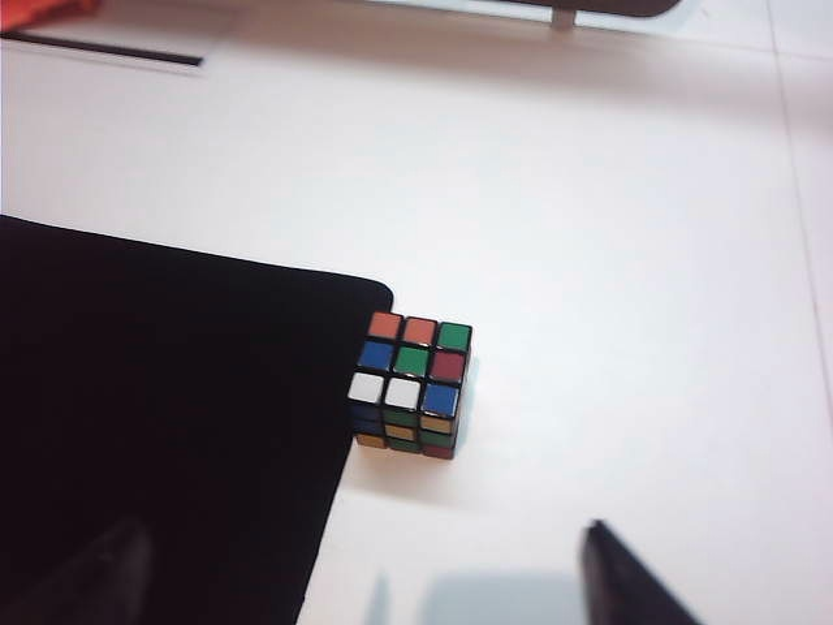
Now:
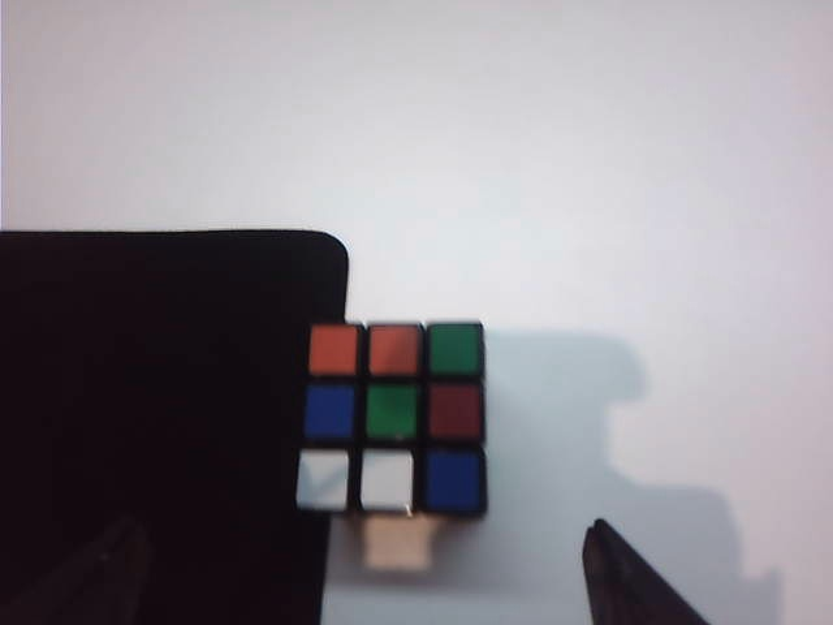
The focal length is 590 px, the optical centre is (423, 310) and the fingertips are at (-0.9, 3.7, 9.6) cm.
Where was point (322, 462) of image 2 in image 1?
[366, 379]
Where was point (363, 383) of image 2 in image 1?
[398, 344]
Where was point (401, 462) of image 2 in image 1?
[413, 386]
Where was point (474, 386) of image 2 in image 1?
[462, 355]
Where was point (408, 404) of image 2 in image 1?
[422, 358]
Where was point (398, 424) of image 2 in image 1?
[415, 367]
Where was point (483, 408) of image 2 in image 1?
[464, 367]
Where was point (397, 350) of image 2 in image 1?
[421, 331]
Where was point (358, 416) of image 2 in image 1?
[392, 359]
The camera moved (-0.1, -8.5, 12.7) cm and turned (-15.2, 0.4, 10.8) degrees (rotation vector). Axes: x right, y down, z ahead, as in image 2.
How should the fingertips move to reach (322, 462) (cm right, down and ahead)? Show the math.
Same point in image 1: (366, 379)
Lens distortion: small
Corrected for the turn = (366, 379) rotated by (15.2, -0.4, -10.8) degrees = (361, 232)
Parallax in y = 232 − 462 = -230 px
Pixels from centre = 232 − 310 = -78 px
Depth = (focal length × move down − pixels from centre × move ahead) ÷ parallax = (590 × (-8.5) − (-78) × 12.7) ÷ (-230) = (-5015 − (-990.6)) ÷ (-230) = -4024.4 ÷ (-230) = 17.5 cm
Right of the camera = (x − centre x) × depth ÷ focal length = (322 − 423) × 17.5 ÷ 590 = -3.0 cm
Down from the camera = (y − centre y) × depth ÷ focal length = (462 − 310) × 17.5 ÷ 590 = 4.5 cm
Offset = (right, down, depth) − fingertips = (-3.0, 4.5, 17.5) − (-0.9, 3.7, 9.6) = (-2.1, 0.8, 7.9) cm
Between the fingers? no
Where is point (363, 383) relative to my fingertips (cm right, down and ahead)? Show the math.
Same point in image 1: (398, 344)
Lens distortion: small
Corrected for the turn = (398, 344) rotated by (15.2, -0.4, -10.8) degrees = (385, 191)
Parallax in y = 191 − 383 = -192 px
Pixels from centre = 191 − 310 = -119 px
Depth = (focal length × move down − pixels from centre × move ahead) ÷ parallax = (590 × (-8.5) − (-119) × 12.7) ÷ (-192) = (-5015 − (-1511.3)) ÷ (-192) = -3503.7 ÷ (-192) = 18.2 cm
Right of the camera = (x − centre x) × depth ÷ focal length = (363 − 423) × 18.2 ÷ 590 = -1.9 cm
Down from the camera = (y − centre y) × depth ÷ focal length = (383 − 310) × 18.2 ÷ 590 = 2.3 cm
Offset = (right, down, depth) − fingertips = (-1.9, 2.3, 18.2) − (-0.9, 3.7, 9.6) = (-1.0, -1.4, 8.6) cm
Between the fingers? no
